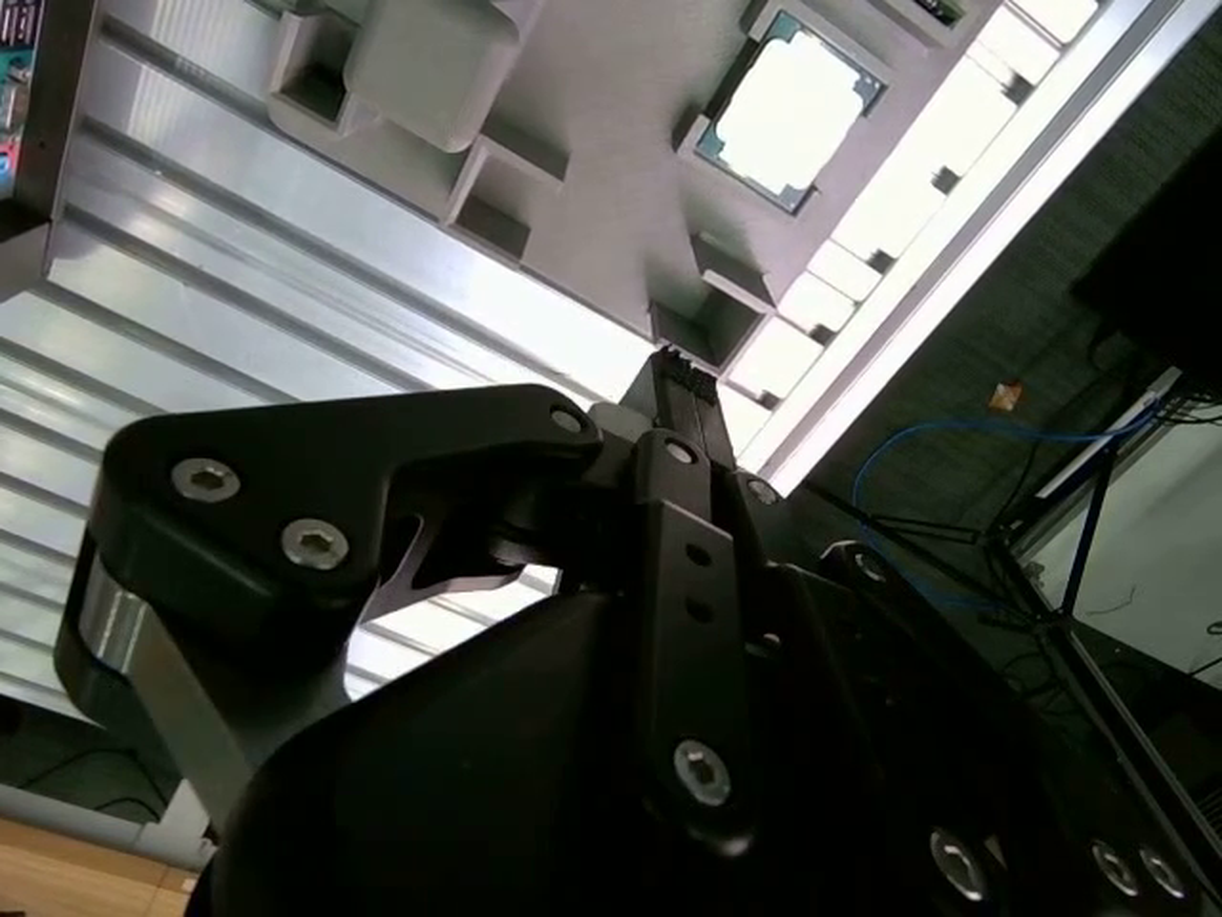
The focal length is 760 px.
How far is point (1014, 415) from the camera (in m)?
1.287
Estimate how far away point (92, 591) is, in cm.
7.9
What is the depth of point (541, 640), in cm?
8.2
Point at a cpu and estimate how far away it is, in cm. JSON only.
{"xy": [791, 113], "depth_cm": 27.2}
